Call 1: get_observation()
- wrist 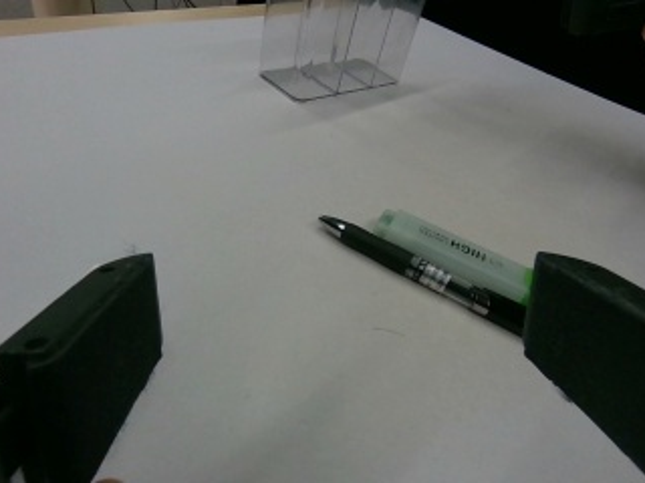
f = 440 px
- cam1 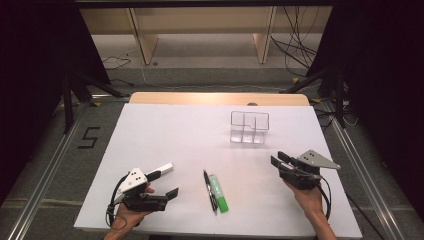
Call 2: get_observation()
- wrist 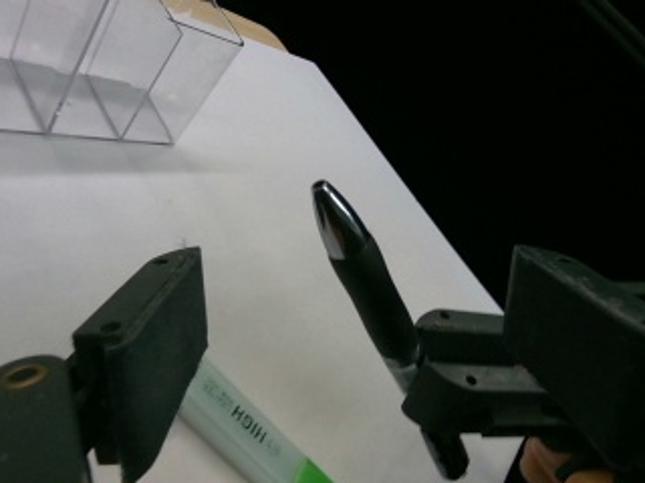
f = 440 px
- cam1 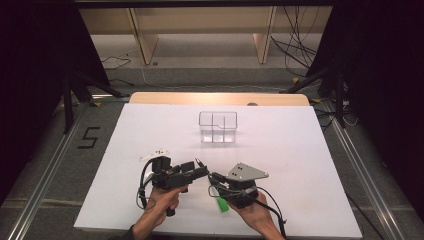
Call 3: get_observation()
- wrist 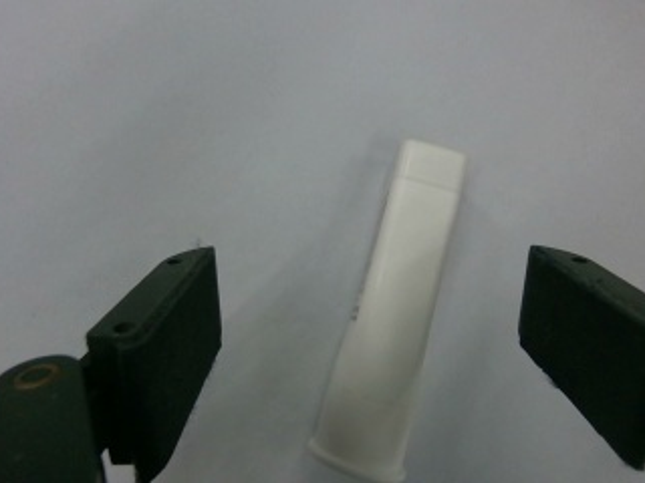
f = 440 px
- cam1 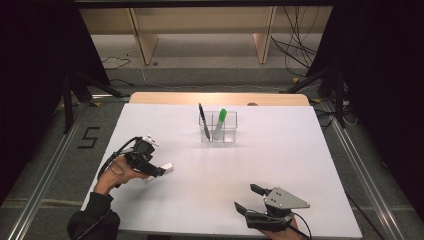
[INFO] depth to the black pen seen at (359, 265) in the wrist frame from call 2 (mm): 98
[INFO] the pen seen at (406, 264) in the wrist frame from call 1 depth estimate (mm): 225
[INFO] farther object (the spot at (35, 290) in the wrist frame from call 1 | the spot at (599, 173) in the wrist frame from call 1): spot at (599, 173) in the wrist frame from call 1
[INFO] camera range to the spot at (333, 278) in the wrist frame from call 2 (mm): 330
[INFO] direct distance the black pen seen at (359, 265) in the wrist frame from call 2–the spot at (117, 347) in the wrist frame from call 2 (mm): 52
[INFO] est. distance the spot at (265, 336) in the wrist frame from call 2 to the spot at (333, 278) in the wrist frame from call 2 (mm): 95
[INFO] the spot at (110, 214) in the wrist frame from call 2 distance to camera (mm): 228
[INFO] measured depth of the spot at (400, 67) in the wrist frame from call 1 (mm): 413
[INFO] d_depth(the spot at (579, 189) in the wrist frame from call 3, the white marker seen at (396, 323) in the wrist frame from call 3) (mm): 27
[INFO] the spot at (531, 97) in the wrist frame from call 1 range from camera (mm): 464
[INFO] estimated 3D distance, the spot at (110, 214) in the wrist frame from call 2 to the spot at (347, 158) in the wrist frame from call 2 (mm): 306
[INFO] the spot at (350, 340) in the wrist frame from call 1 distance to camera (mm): 192
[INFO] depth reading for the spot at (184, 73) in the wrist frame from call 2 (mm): 246
